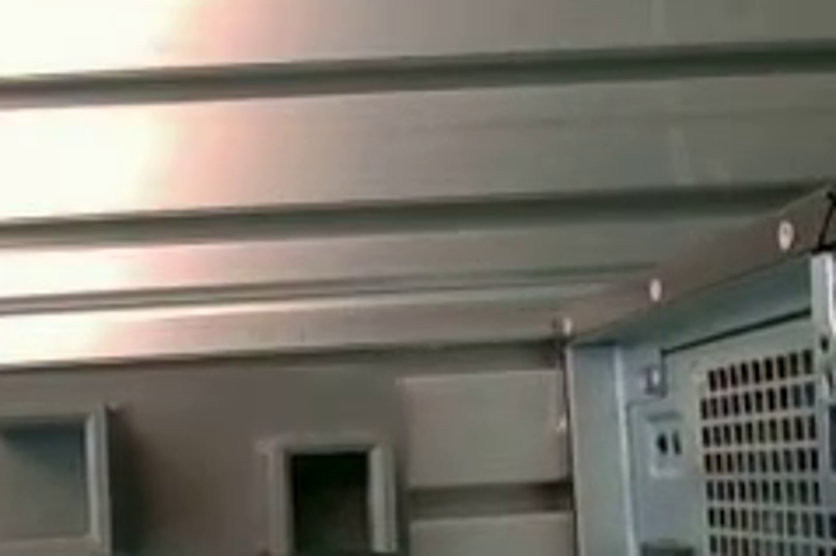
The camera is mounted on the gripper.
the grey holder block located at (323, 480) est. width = 3.2 cm.
